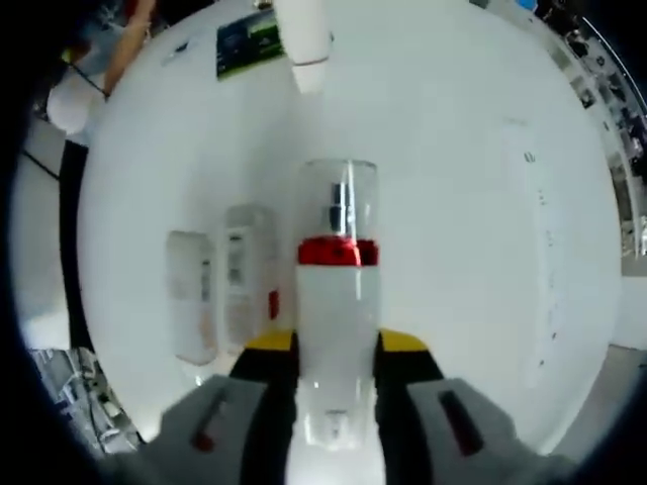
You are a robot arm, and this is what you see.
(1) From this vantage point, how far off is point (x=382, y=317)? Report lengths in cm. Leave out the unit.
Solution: 12.3
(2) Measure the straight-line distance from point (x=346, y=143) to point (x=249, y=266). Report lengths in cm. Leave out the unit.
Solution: 9.7
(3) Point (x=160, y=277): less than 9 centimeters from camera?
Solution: No
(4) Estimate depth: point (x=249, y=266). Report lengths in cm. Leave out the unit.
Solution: 10.1
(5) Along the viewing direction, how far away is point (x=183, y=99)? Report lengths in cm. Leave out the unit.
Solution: 13.4
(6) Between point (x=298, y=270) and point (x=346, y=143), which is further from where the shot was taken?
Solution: point (x=346, y=143)
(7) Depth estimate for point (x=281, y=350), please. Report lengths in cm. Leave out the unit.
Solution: 8.0
